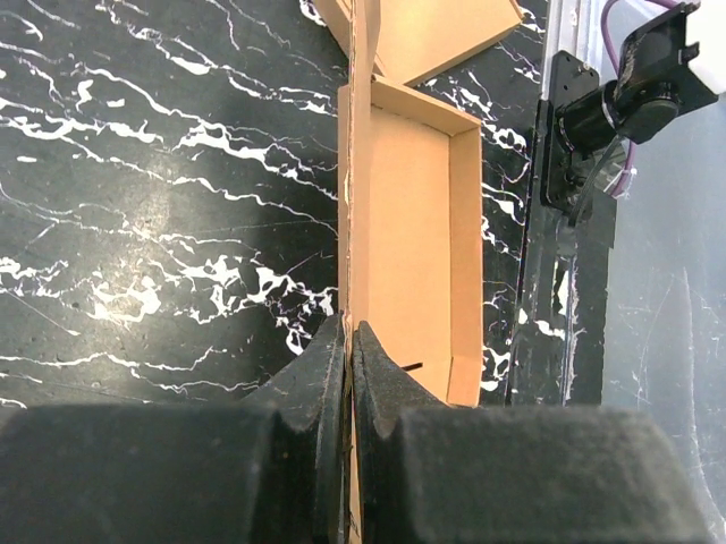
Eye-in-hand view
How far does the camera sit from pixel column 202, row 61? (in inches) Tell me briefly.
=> It's roughly 13.5 in from the lens.
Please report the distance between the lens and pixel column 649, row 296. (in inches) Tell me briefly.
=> Pixel column 649, row 296 sits about 20.6 in away.
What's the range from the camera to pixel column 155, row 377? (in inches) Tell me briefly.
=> It's 11.6 in away.
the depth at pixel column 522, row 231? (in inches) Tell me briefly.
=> The depth is 17.8 in.
